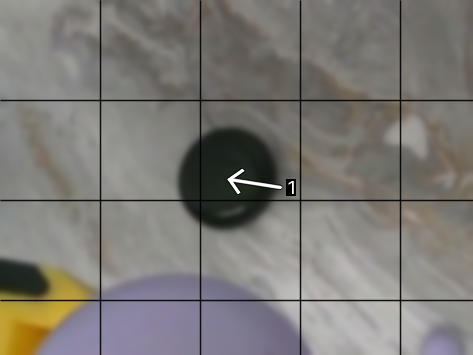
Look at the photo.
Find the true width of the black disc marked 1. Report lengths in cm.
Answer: 5.0
